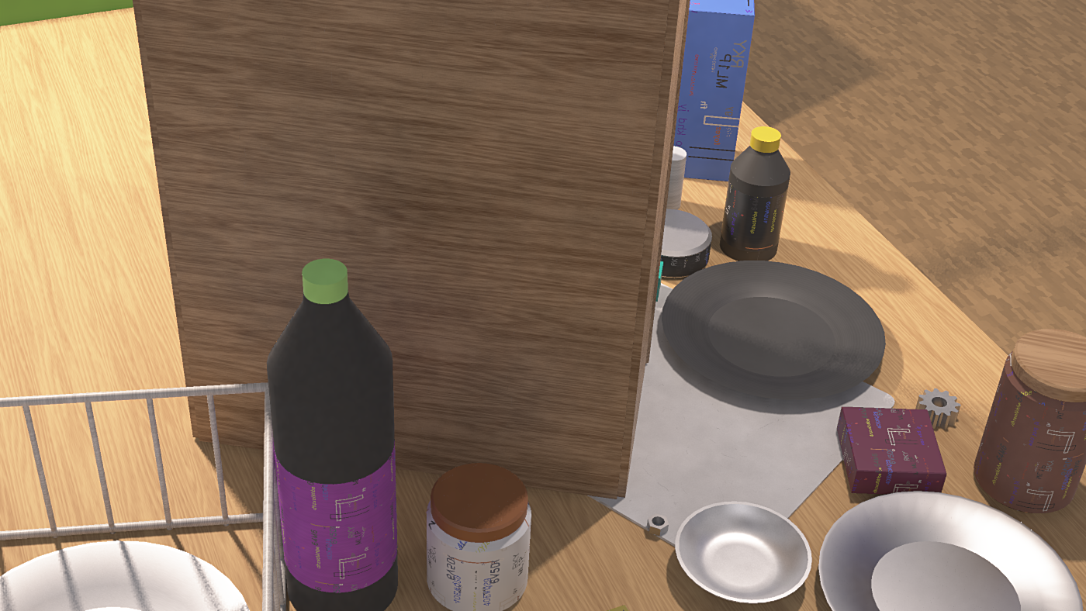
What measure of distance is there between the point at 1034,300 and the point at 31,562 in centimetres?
224.1

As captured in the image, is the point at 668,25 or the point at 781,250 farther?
the point at 781,250

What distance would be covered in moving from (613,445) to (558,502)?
3.06 inches

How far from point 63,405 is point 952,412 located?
2.659 ft

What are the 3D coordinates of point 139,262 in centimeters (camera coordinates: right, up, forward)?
(-41.3, 4.4, 150.5)

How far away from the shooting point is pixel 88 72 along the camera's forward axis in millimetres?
1809

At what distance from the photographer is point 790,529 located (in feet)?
3.99

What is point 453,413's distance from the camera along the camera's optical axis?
1.23m

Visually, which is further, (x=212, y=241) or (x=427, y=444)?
(x=427, y=444)

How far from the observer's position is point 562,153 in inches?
41.79

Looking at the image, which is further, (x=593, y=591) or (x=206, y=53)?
(x=593, y=591)

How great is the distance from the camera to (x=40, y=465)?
1154 mm

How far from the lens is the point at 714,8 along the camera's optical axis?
5.101ft

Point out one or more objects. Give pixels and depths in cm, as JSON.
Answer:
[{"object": "nut", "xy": [658, 520], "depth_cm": 123.9}, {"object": "gear", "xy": [939, 408], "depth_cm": 135.3}]

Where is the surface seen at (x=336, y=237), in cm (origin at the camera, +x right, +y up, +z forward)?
(-16.0, 5.3, 113.8)

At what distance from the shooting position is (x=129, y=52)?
1.85m

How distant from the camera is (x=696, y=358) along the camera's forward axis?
1396 millimetres

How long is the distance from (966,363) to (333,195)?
0.67 meters
